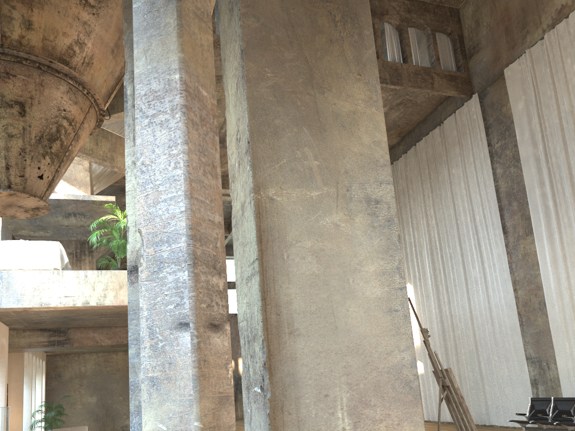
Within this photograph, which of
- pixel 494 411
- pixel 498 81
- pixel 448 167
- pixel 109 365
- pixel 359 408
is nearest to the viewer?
pixel 359 408

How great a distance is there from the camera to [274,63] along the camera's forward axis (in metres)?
3.79

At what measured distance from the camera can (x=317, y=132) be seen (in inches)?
146

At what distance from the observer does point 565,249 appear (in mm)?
10794

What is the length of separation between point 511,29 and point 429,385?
9.95 m

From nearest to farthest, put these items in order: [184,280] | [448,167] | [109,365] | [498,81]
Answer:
[184,280] → [498,81] → [448,167] → [109,365]

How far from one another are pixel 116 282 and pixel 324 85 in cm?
738

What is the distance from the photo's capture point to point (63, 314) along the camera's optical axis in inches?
518

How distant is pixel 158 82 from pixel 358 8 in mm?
2196

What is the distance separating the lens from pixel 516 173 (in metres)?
12.5

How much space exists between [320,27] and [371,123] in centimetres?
84

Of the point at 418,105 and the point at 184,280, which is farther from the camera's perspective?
the point at 418,105

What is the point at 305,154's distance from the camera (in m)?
3.62

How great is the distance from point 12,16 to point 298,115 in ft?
10.8

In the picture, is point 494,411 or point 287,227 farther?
point 494,411

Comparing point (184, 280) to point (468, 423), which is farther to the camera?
point (468, 423)

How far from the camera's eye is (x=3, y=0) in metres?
5.08

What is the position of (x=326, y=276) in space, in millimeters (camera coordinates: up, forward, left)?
(-409, 3354, -263)

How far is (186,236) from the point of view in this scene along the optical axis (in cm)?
235

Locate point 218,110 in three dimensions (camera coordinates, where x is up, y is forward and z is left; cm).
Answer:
(297, 1488, 197)

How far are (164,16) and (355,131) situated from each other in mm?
1610

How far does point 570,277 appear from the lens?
1059 cm

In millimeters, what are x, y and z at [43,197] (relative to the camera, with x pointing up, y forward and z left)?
(189, 5545, 2667)
